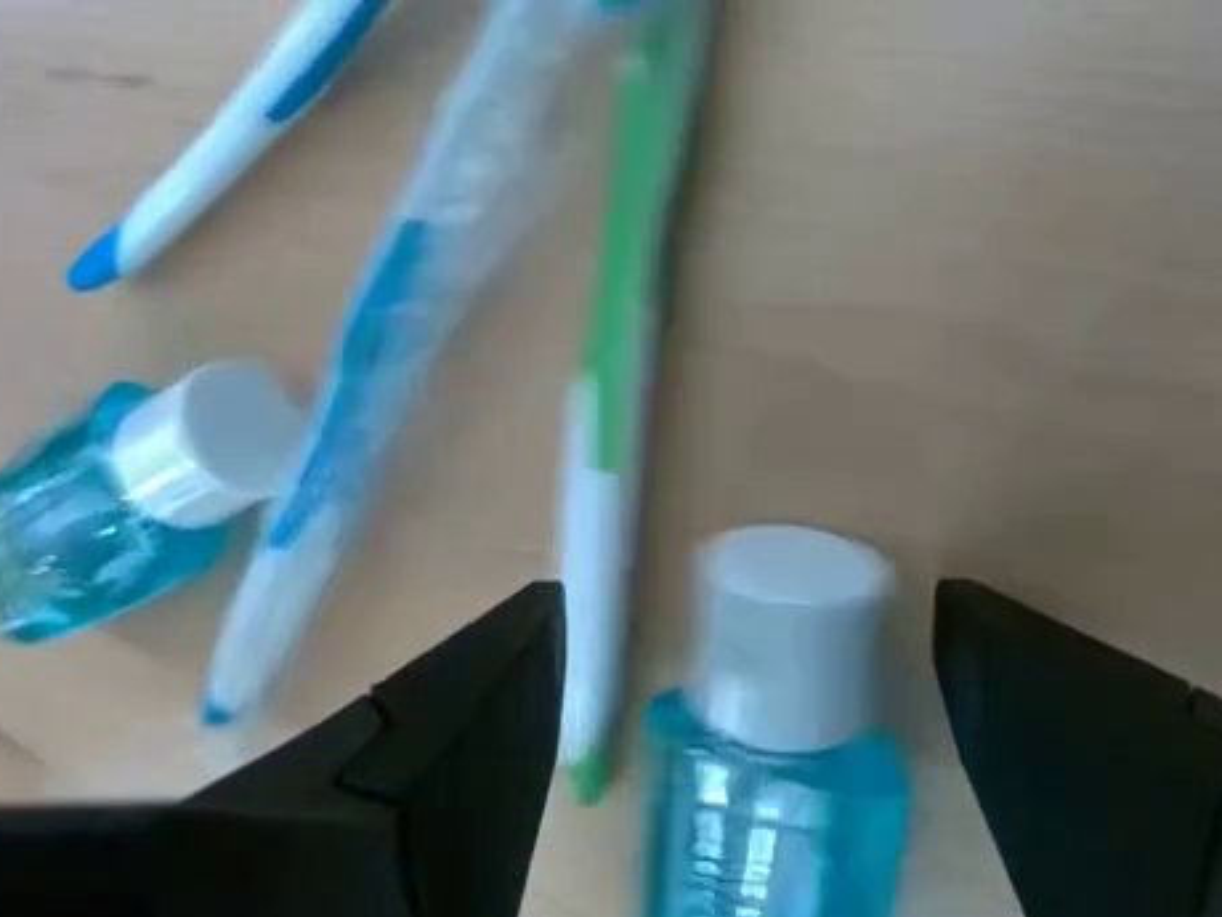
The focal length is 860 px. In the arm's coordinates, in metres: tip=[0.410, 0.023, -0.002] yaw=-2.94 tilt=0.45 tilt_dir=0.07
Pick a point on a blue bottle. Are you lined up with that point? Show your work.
Blue bottle: at (769, 772)
Going straight down, the gripper lands at: (761, 618)
Error right in the image: about 0.005 m
Error up in the image: about -0.014 m
Image right, in the arm's axes = (cos(yaw), sin(yaw)) = (cos(-2.94), sin(-2.94)) = (-0.980, -0.200)
Image up, in the arm's axes = (-sin(yaw), cos(yaw)) = (0.200, -0.980)
Move = error right * image right + error up * image up = 0.005 * (-0.980, -0.200) + (-0.014) * (0.200, -0.980) = (-0.008, 0.013) m
Goal = tip + move = (0.410, 0.023) + (-0.008, 0.013) = (0.402, 0.036) m
Distance to move = sqrt((-0.008)^2 + 0.013^2) = 0.015 m
Lined up (within 0.02 m)? 0.015 < 0.02, so yes
